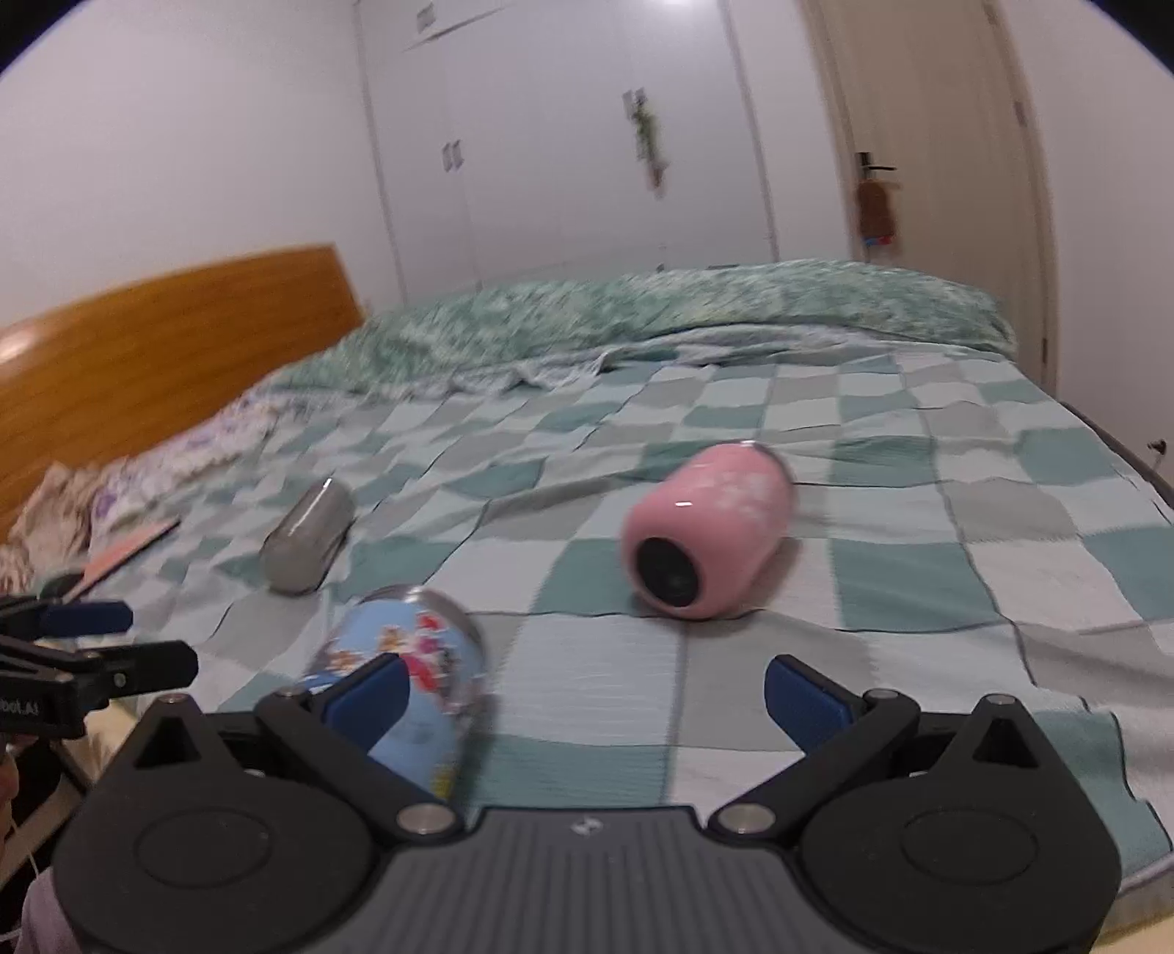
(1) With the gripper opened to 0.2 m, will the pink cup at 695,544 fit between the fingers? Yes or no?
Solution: Yes.
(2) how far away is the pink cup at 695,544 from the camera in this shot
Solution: About 28.9 cm.
